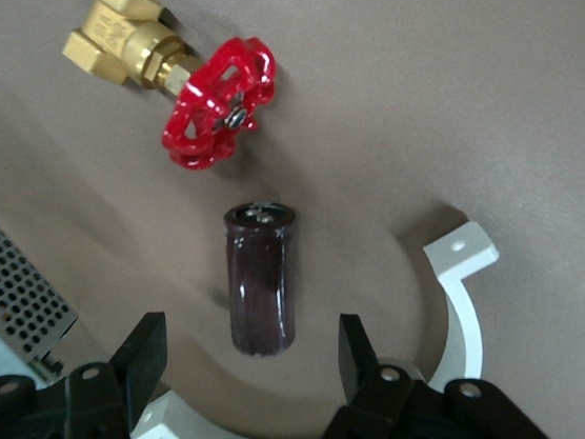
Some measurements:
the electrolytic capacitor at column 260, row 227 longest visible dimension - 6.6 cm.
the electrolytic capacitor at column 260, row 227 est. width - 2.6 cm.
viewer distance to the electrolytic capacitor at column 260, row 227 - 16.0 cm.
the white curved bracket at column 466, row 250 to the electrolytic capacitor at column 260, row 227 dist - 8.4 cm.
